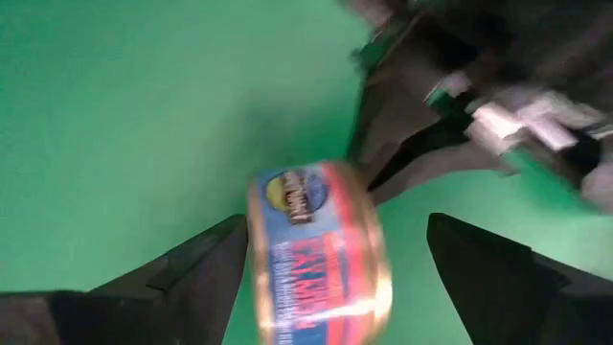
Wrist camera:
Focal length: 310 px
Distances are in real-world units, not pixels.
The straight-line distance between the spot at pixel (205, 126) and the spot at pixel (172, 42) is 54 mm.
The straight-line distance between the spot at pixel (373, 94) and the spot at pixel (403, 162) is 30 mm.
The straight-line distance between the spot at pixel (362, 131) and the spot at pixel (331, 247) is 46 mm.
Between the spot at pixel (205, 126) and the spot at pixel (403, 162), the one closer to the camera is the spot at pixel (403, 162).
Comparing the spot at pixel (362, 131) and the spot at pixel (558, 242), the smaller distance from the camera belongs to the spot at pixel (362, 131).
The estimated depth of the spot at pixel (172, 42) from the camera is 181 mm.
